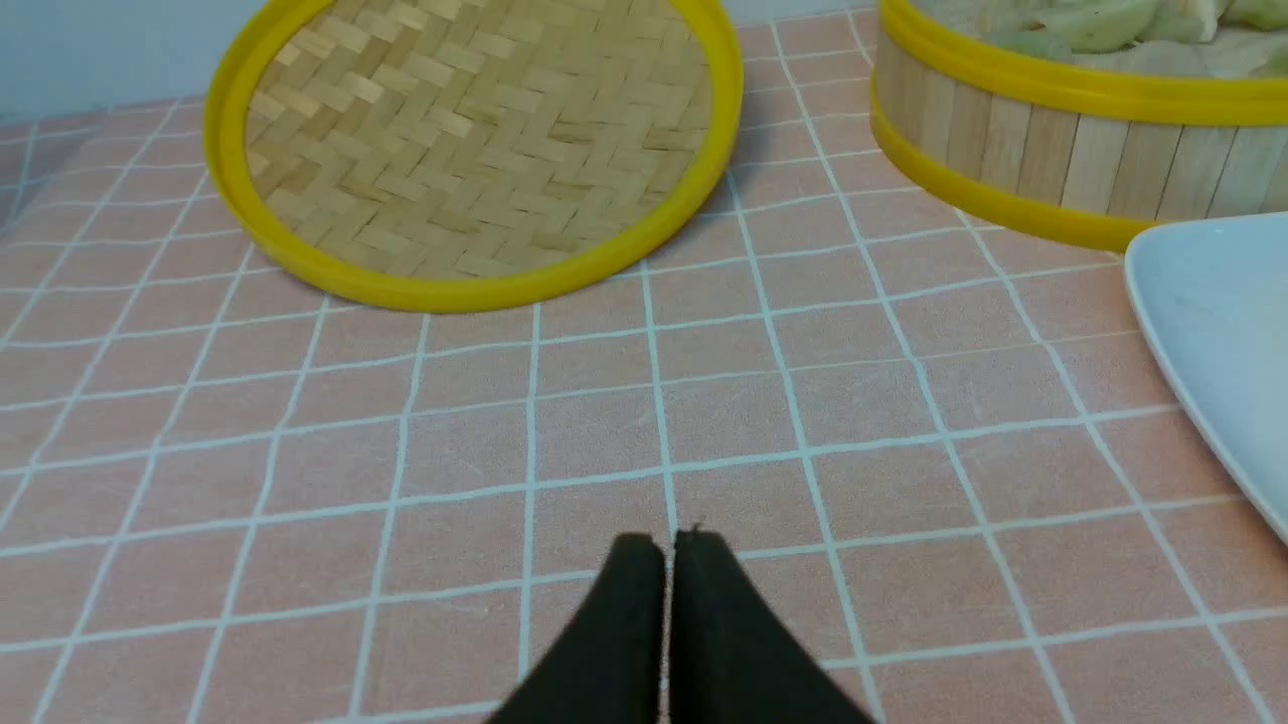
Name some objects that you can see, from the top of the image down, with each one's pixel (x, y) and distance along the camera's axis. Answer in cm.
- green dumpling: [1041, 44]; 44.5 cm
- yellow round bamboo tray: [1069, 154]; 36.3 cm
- yellow round bamboo tray: [438, 156]; 46.2 cm
- white plate: [1209, 298]; 33.8 cm

